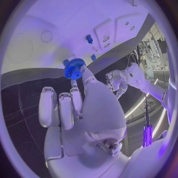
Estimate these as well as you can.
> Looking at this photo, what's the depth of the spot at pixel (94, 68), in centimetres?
41.5 centimetres from the camera.
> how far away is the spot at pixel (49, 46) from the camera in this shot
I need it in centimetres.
The depth is 7.7 centimetres.
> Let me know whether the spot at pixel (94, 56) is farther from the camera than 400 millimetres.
no
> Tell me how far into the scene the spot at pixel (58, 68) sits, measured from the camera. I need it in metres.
0.177 metres.
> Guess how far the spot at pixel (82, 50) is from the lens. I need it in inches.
The spot at pixel (82, 50) sits about 6.2 inches away.
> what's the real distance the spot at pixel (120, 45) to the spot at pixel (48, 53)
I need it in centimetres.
About 33.0 centimetres, straight-line.
